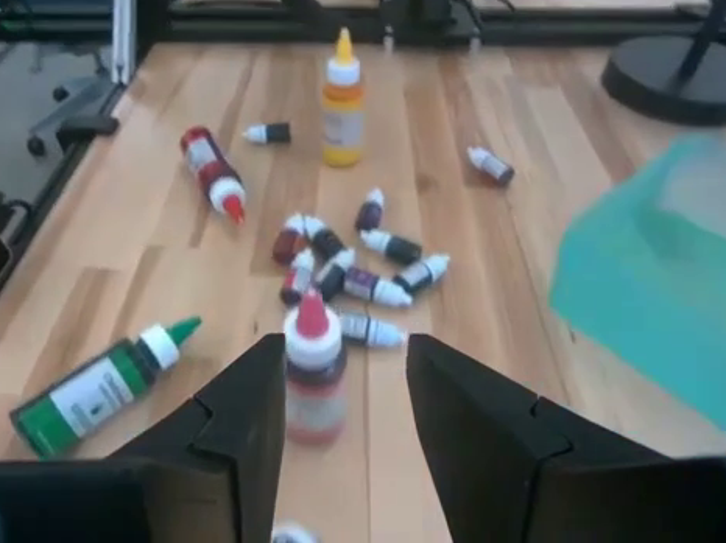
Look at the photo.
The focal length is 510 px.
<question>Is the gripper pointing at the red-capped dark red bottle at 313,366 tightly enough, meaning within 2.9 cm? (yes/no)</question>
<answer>no</answer>
